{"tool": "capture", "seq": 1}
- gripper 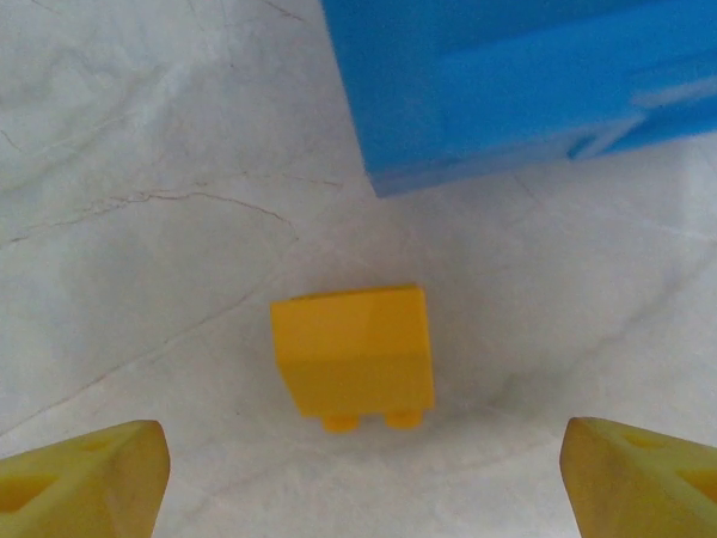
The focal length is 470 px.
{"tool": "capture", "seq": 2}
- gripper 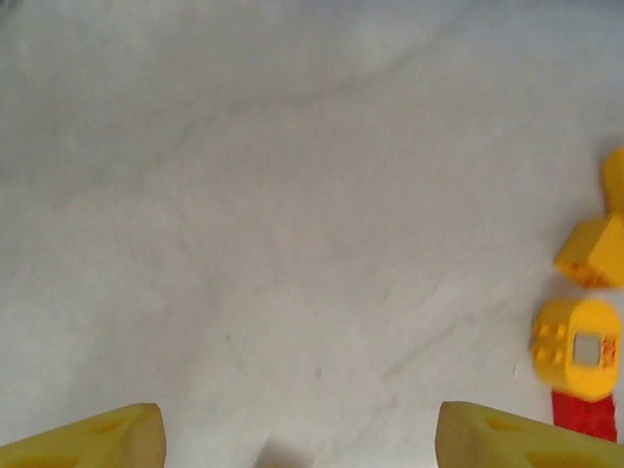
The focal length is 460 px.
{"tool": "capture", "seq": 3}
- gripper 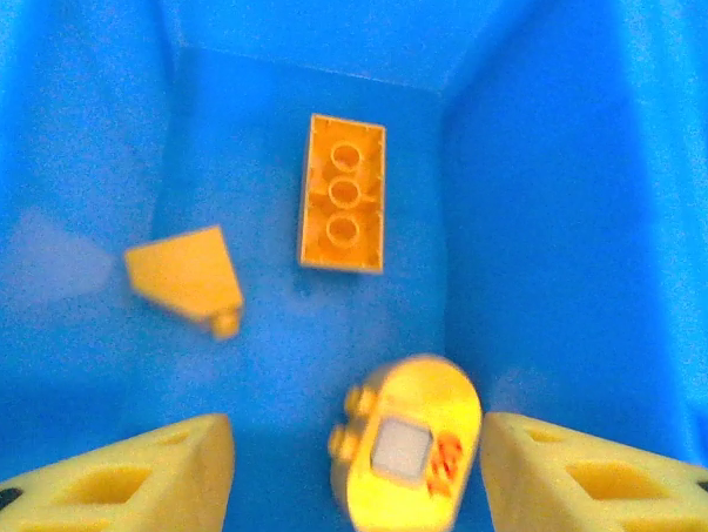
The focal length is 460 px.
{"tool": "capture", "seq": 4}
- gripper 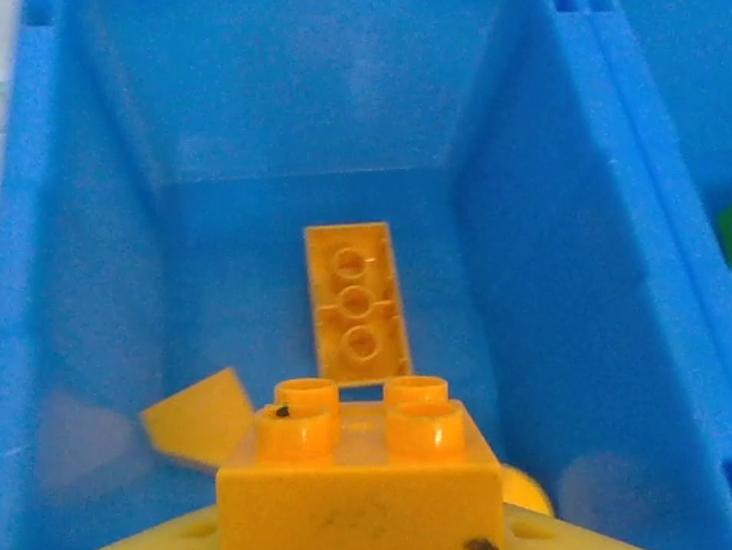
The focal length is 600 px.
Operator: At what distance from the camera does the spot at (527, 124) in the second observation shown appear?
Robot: approx. 34.1 cm
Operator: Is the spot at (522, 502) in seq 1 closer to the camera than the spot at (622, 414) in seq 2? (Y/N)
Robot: Y
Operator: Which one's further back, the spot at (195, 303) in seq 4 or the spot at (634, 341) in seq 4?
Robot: the spot at (195, 303) in seq 4
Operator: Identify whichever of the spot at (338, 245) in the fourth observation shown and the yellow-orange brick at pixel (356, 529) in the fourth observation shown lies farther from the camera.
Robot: the spot at (338, 245) in the fourth observation shown
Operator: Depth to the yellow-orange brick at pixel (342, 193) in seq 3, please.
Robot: approx. 18.7 cm
